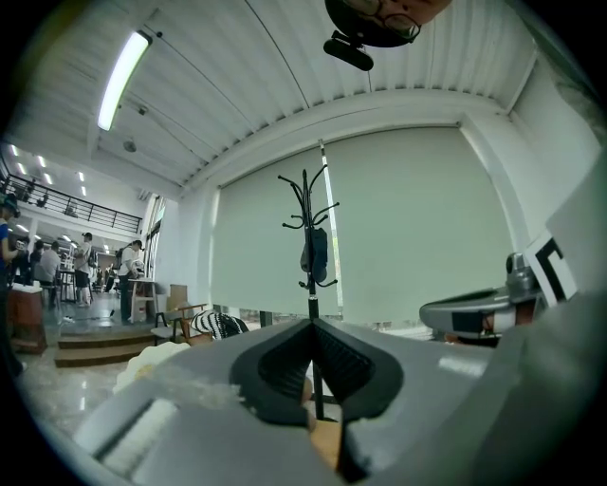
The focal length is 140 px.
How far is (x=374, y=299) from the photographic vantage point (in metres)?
1.003

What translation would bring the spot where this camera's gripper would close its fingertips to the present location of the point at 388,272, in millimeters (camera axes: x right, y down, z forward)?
(615, 157, 888)

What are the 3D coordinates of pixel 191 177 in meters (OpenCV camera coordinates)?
(-2.122, -1.239, 2.041)

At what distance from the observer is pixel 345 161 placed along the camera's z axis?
128.1cm

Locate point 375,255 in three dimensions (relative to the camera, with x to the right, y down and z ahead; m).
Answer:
(0.535, 0.081, 1.057)

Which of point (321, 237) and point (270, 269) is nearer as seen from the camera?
point (321, 237)

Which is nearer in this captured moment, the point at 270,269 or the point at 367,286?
the point at 367,286

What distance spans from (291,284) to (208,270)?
4.376 ft

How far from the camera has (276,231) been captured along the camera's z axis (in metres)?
1.438

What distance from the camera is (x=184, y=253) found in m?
1.815

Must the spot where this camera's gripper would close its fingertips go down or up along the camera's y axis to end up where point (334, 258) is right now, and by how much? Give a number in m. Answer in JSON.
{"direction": "down", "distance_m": 0.057}

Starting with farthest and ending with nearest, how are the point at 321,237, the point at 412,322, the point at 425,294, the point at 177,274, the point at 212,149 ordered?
1. the point at 177,274
2. the point at 212,149
3. the point at 412,322
4. the point at 425,294
5. the point at 321,237

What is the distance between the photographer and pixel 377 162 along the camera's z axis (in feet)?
3.792

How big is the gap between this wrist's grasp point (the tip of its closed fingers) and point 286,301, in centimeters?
126.3

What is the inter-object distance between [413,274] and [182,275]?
2.858 metres

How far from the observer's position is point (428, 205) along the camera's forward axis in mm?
943

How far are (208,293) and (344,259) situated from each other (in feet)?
6.062

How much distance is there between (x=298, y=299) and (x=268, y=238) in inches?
26.79

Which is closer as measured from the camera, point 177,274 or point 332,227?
point 332,227

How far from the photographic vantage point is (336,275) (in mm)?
1145

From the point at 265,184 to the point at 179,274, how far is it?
1949 mm

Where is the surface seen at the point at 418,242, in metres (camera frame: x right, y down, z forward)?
(0.865, -0.023, 0.941)

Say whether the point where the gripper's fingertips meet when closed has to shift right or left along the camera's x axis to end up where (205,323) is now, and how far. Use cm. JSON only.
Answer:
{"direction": "left", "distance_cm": 79.9}

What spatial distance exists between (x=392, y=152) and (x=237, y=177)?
6.532 feet

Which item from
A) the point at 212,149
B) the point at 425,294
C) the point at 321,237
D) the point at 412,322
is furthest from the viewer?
the point at 212,149

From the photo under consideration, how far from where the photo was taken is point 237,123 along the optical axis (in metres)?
1.313

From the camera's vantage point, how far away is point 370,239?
109.1 centimetres
